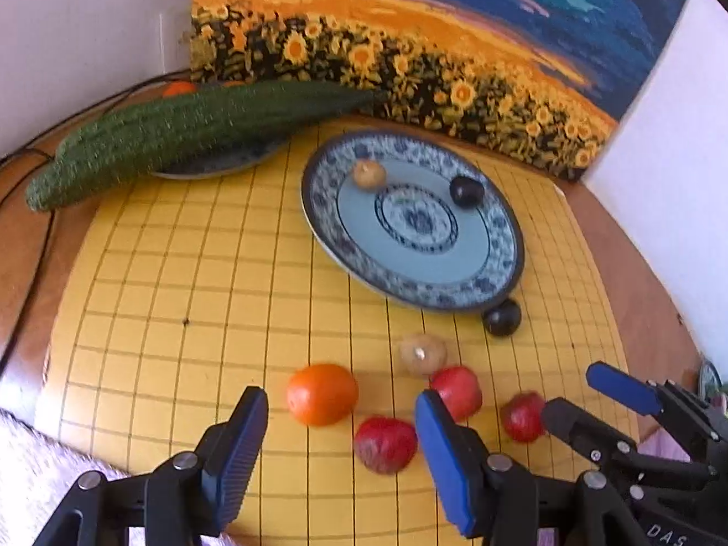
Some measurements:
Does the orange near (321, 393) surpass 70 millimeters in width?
nope
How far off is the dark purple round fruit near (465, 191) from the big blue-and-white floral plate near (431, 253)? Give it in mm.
approx 65 millimeters
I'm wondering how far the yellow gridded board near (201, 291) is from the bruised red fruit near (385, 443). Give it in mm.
They're about 132 millimeters apart.
